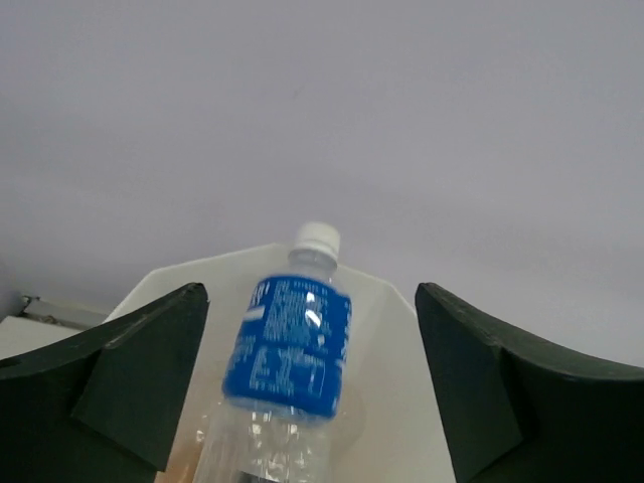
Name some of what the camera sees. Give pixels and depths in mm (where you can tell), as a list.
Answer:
- bin [397, 303]: 269 mm
- blue-labelled bottle [292, 347]: 202 mm
- orange tint [176, 465]

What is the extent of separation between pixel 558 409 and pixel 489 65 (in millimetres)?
288

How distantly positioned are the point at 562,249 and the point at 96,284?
0.546 m

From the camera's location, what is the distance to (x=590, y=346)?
47.4cm

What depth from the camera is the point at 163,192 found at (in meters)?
0.397

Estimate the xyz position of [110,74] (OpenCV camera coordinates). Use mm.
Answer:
(-178, -143, 323)

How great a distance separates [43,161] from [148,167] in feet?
0.363

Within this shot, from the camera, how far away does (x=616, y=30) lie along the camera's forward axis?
10.35 inches

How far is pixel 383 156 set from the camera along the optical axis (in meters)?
0.343

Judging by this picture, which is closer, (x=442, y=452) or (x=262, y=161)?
(x=442, y=452)

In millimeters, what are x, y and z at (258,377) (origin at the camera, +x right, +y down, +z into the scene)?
(-34, 66, 199)

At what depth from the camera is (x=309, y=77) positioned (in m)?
0.307

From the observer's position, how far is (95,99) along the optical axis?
0.338m

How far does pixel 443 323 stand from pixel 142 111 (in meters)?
0.328

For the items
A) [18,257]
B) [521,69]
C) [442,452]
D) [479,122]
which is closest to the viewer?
[442,452]

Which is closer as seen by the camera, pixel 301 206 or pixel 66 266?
pixel 301 206

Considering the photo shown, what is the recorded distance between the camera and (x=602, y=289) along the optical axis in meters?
0.413

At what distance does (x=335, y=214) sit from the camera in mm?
390
